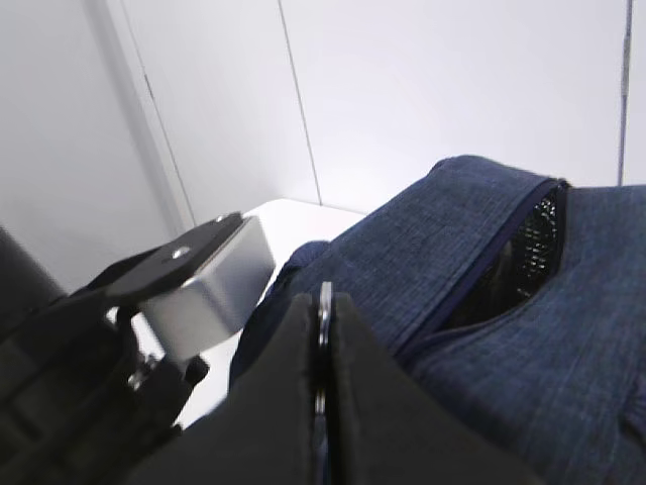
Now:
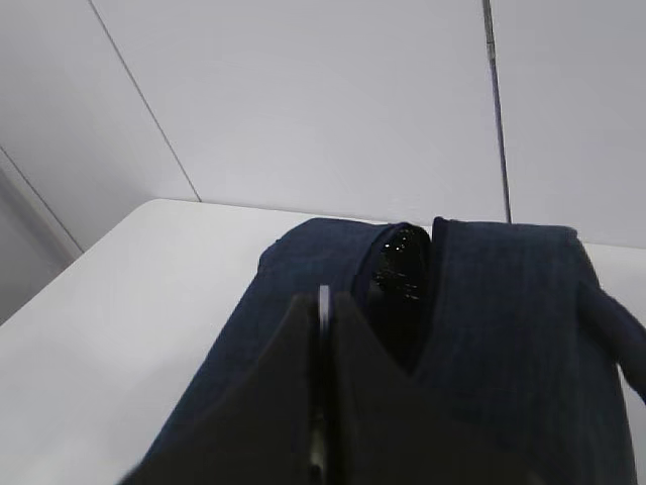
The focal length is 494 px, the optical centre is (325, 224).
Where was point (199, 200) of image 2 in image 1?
[320, 204]
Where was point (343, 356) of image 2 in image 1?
on the gripper
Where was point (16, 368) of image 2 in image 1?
hidden
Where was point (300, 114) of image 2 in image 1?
[435, 131]
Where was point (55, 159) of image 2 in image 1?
[208, 152]
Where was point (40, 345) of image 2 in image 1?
hidden
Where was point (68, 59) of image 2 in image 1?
[249, 67]
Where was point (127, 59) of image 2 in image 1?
[298, 71]
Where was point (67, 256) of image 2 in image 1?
hidden
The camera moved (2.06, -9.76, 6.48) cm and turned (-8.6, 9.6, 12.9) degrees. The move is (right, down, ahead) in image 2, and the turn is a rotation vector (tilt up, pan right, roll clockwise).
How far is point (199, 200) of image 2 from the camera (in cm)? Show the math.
In image 1: (320, 204)
Lens distortion: small
With the camera's turn undone = (320, 204) rotated by (8.6, -9.6, -12.9) degrees = (223, 139)
Shift in y = 139 − 200 = -61 px
Pixels from centre = 139 − 224 = -85 px
Depth = (focal length × move down − pixels from centre × move ahead) / shift = (494 × (-9.76) − (-85) × 6.48) / (-61) = (-4821.44 − (-550.8)) / (-61) = -4270.64 / (-61) = 70.0 cm
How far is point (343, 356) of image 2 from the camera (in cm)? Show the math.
In image 1: it moves with the camera, so can't triangulate
Depth by eye ≈ 8.8 cm
